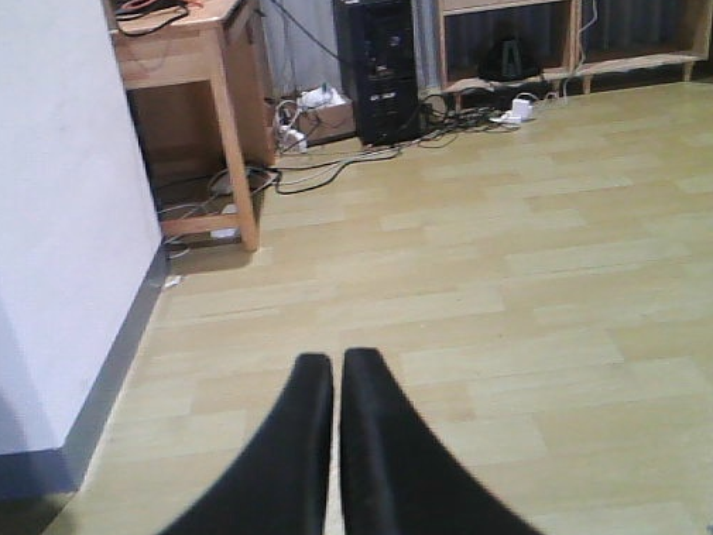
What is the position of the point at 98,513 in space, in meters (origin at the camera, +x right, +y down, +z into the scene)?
(-0.486, 0.460, 1.343)

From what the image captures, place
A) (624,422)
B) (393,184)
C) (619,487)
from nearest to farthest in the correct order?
(619,487), (624,422), (393,184)

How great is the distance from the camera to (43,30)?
4.746ft

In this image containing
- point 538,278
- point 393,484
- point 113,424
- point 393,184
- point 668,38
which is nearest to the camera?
point 393,484

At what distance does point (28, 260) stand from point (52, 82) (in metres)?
0.42

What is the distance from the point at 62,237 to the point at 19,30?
0.42m

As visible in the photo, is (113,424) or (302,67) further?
(302,67)

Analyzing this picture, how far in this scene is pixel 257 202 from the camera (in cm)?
255.5

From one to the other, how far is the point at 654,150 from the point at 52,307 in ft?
6.89

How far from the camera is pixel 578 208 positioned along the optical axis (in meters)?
2.21

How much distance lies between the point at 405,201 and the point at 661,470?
4.336ft

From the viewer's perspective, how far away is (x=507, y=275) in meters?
1.92

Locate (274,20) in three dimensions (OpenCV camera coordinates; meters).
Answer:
(-0.402, -1.215, 3.368)

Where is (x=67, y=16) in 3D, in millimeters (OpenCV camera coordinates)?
(-668, -580, 1575)

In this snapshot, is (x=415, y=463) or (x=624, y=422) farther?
(x=624, y=422)

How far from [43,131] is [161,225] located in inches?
31.40

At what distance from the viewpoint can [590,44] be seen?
3412mm

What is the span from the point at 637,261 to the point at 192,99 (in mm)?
1768

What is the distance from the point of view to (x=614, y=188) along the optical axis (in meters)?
2.31

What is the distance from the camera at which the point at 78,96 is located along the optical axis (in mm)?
1597

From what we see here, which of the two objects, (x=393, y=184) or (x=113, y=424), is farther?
(x=393, y=184)

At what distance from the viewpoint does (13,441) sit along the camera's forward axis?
4.349ft

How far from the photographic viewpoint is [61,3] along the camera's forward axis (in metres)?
1.55
